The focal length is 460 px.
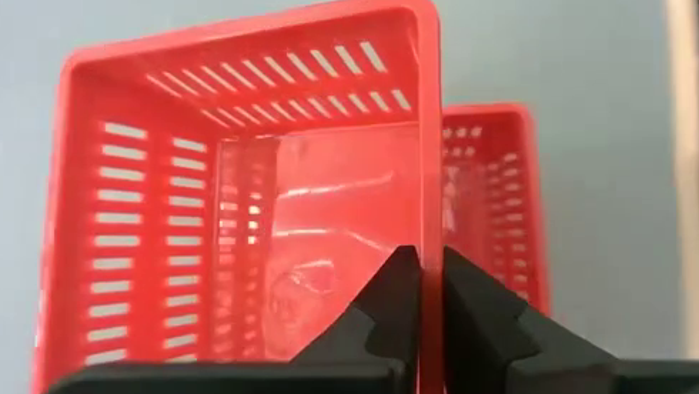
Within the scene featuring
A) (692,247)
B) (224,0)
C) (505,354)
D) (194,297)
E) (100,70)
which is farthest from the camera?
(224,0)

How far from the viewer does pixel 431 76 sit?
9.8 centimetres

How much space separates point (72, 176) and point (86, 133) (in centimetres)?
1.4

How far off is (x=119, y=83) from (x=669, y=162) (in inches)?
10.80

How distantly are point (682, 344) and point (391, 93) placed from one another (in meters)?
0.226

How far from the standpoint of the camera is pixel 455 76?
0.266 metres

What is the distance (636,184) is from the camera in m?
0.249

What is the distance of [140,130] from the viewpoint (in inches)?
6.41

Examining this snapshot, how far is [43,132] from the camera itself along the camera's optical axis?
289mm

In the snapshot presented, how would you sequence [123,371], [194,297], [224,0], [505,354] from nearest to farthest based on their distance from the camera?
[123,371] < [505,354] < [194,297] < [224,0]

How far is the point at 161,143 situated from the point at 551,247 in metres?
0.203

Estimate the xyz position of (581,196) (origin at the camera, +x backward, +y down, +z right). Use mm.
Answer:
(-252, 0, 131)

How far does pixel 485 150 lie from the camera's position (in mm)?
202

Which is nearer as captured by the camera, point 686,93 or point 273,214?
point 273,214

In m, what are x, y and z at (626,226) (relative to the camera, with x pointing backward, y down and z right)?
(-0.248, 0.017, 0.156)

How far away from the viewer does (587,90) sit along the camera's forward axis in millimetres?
257

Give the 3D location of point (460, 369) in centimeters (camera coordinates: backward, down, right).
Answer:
(-7.7, 2.9, 1.9)

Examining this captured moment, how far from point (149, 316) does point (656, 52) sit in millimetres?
293

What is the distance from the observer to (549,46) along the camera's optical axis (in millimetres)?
262

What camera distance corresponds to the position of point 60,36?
0.294m

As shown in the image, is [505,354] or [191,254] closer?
[505,354]

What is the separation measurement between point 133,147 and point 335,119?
0.067 meters

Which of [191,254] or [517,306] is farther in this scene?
[191,254]
